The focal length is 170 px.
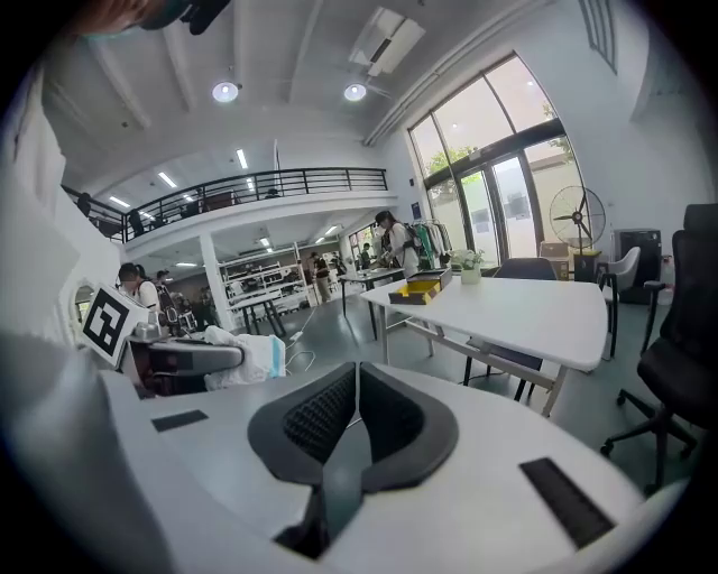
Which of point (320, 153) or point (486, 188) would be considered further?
point (320, 153)

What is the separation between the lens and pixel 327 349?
79.03 inches

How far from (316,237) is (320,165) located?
290.7 cm

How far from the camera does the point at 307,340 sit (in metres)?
2.384

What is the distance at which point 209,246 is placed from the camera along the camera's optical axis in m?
3.047

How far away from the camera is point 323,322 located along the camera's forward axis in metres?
3.044

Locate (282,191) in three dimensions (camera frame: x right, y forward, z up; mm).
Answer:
(-2080, 3988, 2383)

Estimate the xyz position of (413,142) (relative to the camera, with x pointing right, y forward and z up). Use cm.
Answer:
(153.4, 398.9, 397.4)

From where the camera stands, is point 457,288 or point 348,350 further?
point 348,350

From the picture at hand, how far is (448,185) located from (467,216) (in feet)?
3.095

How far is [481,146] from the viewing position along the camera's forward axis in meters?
2.528

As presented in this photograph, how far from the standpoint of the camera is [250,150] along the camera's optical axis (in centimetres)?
419.6

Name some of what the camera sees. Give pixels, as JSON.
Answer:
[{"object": "box", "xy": [417, 290]}]

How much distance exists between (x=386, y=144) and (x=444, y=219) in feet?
10.326

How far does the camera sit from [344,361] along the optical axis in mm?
1657

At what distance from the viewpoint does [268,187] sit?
4034 mm

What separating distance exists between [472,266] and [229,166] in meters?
7.719

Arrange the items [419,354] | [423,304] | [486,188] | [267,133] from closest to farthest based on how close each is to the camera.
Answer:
[423,304] → [419,354] → [486,188] → [267,133]
